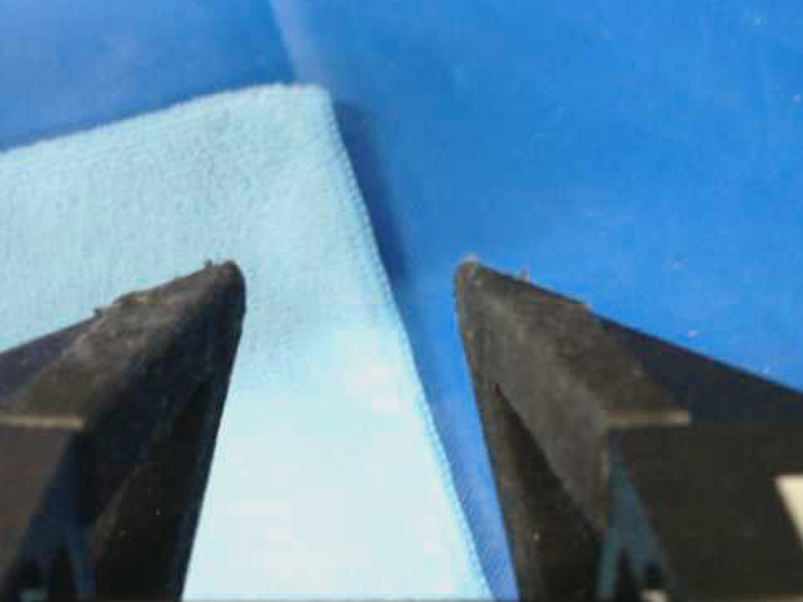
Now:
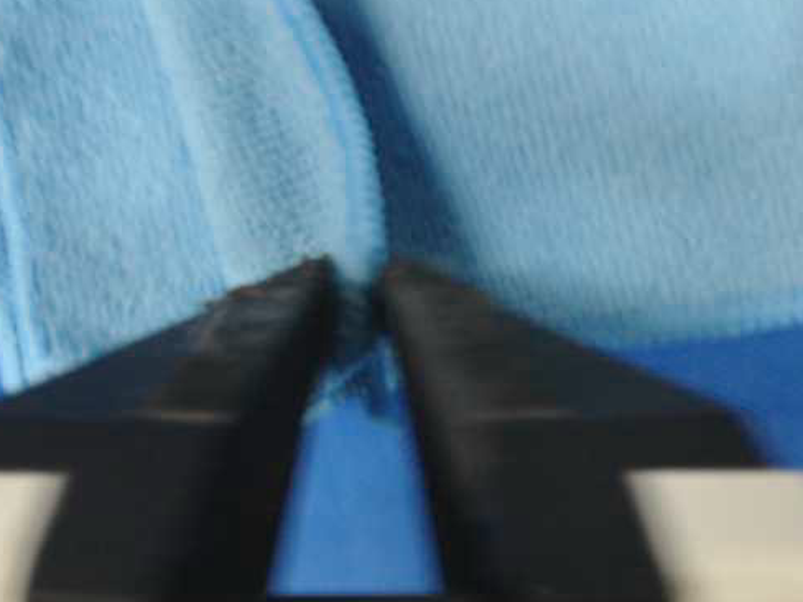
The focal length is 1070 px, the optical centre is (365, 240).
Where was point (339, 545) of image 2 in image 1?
out of view
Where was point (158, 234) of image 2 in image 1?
out of view
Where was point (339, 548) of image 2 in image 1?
out of view
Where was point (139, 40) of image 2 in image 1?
out of view
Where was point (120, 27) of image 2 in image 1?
out of view
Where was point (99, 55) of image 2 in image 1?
out of view
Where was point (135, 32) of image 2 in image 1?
out of view
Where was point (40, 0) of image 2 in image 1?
out of view
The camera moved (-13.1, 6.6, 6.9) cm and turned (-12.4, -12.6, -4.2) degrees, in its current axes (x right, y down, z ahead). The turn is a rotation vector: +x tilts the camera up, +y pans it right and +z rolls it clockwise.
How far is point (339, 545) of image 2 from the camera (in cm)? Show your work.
Same point in image 1: out of view, so can't triangulate
Depth ≈ 18.5 cm
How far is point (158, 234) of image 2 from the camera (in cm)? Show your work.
Same point in image 1: out of view, so can't triangulate
Depth ≈ 18.2 cm
